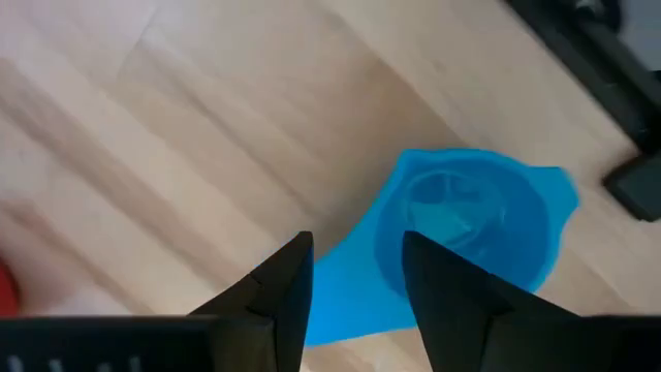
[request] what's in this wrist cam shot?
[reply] A blue cup-like container with a spout-like lip sits near black gripper fingers on a light wood surface, with part of a black object at the upper right and a bit of something red at the left edge.
[request] Which object, the point at 138,156 or the point at 403,315, has more distance to the camera?
[reply] The point at 138,156.
[request] How far off is the light blue cup @ 470,222 from whoever took this picture, in mm?
[reply] ~137 millimetres.
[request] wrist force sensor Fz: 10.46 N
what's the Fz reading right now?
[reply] 10.46 N
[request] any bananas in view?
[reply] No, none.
[request] Find the depth of the point at 484,34. (Unit: mm)
[reply] ~131 millimetres.
[request] If I'm looking through this camera, how far away is the point at 497,42, in mm?
[reply] ~131 millimetres.
